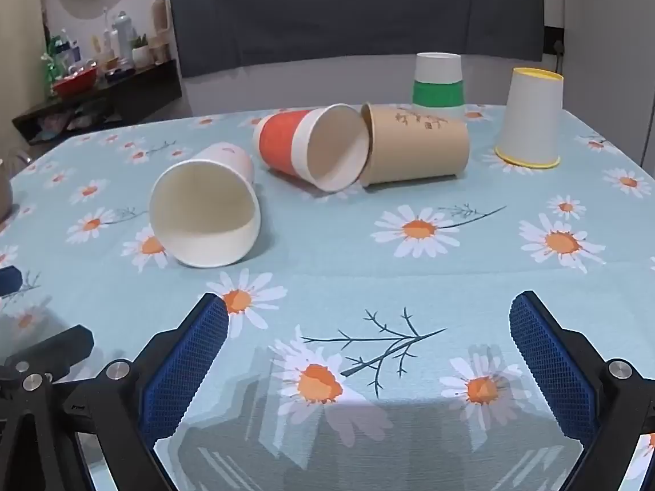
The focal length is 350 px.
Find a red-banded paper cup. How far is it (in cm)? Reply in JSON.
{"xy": [204, 210], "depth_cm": 23.5}
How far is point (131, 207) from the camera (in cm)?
29.1
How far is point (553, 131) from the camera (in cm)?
30.9
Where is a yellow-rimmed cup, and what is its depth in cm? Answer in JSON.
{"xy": [528, 138], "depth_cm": 31.5}
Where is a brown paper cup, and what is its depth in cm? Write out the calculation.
Position in the image: (411, 146)
Edges: (414, 179), (415, 113)
Span in the image = √((415 − 414)² + (179 − 113)²) = 66 px
Physical span ≈ 5.4 cm
Depth = focal length × physical span ÷ span in the image = 350 × 5.4 ÷ 66 = 28.6 cm
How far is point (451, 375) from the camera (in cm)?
14.5
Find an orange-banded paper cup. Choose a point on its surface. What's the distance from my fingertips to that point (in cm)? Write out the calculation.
Where the fingertips would meet: pixel (366, 294), depth ≈ 12.9 cm
Orange-banded paper cup: pixel (319, 146), depth ≈ 27.8 cm
Forward = object depth − fingertip depth = 27.8 − 12.9 = 14.9 cm
Right of the fingertips ≈ -3.7 cm
Down from the fingertips ≈ -7.8 cm
Distance = √(forward² + right² + down²) = √(14.9² + (-3.7)² + (-7.8)²) = 17.2 cm
